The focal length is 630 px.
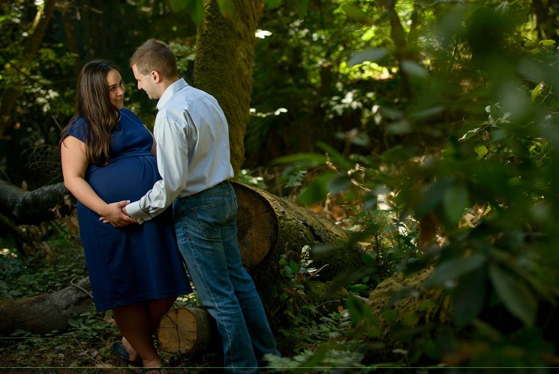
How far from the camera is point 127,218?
3.98 meters

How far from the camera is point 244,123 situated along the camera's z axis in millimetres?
6044

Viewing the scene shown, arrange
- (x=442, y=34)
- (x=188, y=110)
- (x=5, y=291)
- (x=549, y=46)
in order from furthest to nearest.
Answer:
(x=5, y=291) → (x=549, y=46) → (x=188, y=110) → (x=442, y=34)

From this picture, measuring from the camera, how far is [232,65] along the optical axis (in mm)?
5841

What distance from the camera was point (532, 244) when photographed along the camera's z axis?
5.64ft

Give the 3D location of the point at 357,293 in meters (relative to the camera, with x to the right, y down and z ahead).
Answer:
(0.62, 0.84, 5.00)

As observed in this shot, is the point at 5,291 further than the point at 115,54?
No

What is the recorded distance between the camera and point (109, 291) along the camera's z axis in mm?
4084

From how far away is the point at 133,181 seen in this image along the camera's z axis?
409 cm

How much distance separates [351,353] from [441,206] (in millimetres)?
1010

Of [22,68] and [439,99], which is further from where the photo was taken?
[22,68]

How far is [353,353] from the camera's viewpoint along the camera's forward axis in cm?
251

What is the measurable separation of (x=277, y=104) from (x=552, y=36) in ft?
17.1

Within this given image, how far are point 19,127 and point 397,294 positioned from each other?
13.9m

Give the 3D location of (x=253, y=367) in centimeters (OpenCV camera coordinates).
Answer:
(-16, 111, 392)

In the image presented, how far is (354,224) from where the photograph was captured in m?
6.24

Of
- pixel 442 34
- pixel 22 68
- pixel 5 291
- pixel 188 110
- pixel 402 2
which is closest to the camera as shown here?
pixel 442 34

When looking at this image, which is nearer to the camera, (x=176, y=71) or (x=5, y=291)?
(x=176, y=71)

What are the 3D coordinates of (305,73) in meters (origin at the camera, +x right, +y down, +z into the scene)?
(0.55, -2.43, 13.41)

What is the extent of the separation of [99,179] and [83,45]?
38.5 ft

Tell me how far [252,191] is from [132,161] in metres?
0.87

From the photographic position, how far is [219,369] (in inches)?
166

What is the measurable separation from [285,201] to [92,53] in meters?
10.5
